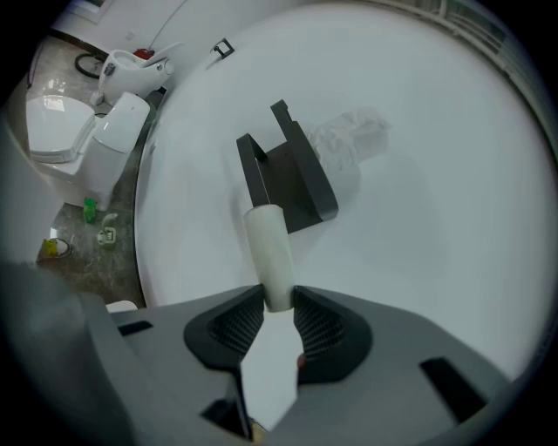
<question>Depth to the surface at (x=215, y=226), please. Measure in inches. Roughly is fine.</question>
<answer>Roughly 11 inches.</answer>
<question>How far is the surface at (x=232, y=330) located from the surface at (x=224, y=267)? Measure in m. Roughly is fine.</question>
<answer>Roughly 0.22 metres.</answer>
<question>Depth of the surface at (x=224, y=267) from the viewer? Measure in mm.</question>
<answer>Roughly 268 millimetres.</answer>
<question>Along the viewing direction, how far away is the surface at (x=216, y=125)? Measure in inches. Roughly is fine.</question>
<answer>Roughly 13 inches.</answer>
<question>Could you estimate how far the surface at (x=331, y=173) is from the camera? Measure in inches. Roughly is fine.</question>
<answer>Roughly 8 inches.</answer>
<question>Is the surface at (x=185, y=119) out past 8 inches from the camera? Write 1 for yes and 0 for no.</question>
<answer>1</answer>
